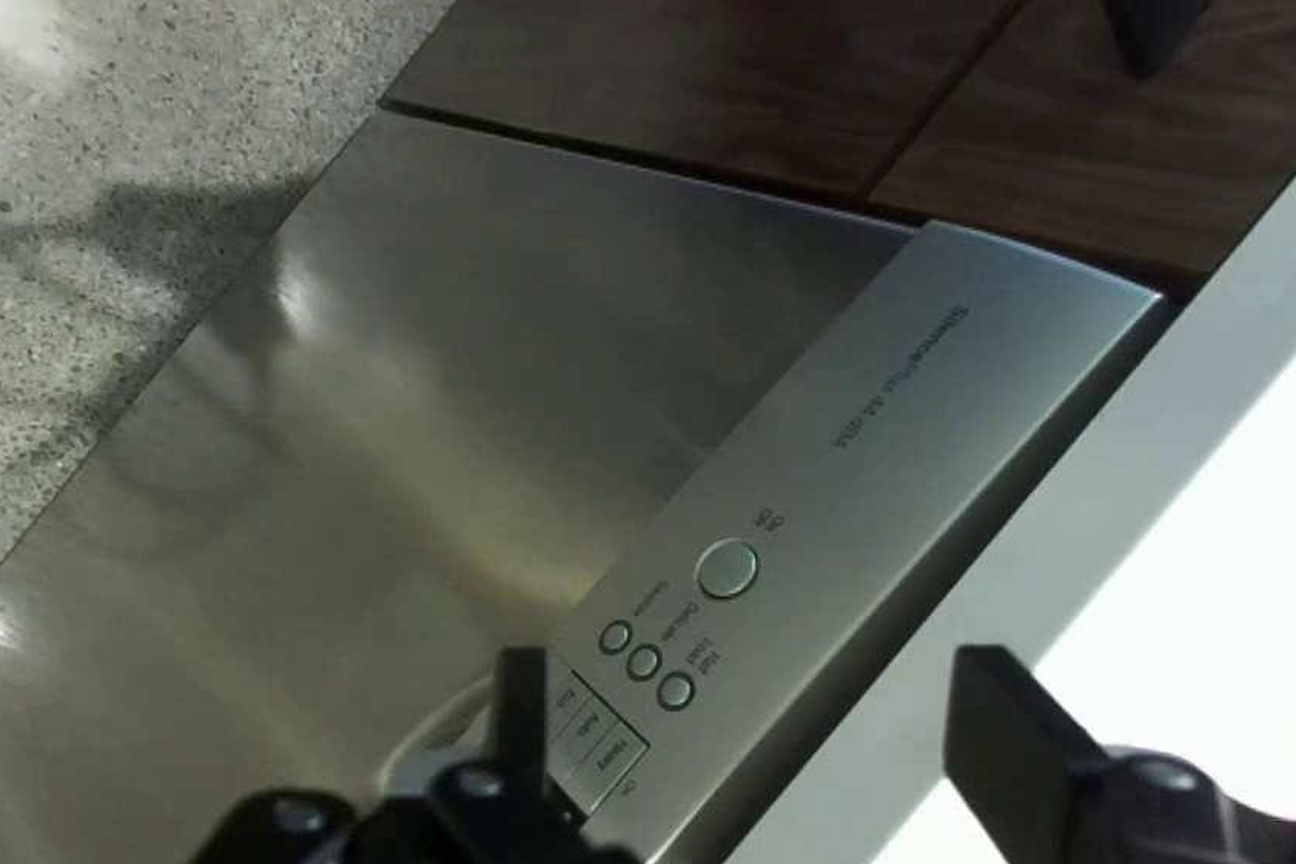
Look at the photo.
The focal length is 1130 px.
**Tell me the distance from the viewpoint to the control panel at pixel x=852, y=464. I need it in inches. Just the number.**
14.3

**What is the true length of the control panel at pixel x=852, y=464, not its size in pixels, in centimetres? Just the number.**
23.1

